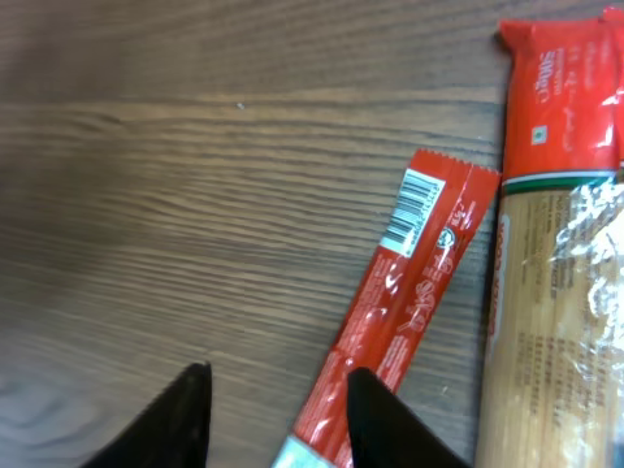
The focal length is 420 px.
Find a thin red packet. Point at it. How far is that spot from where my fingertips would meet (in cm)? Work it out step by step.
Where the fingertips would meet: pixel (281, 387), depth ≈ 9.5 cm
Thin red packet: pixel (449, 187), depth ≈ 16.0 cm
Forward = object depth − fingertip depth = 16.0 − 9.5 = 6.5 cm
Right of the fingertips ≈ 6.3 cm
Down from the fingertips ≈ -5.2 cm
Total distance = √(forward² + right² + down²) = √(6.5² + 6.3² + (-5.2)²) = 10.4 cm
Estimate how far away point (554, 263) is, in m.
0.125
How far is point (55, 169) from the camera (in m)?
0.248
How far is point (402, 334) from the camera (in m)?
0.158
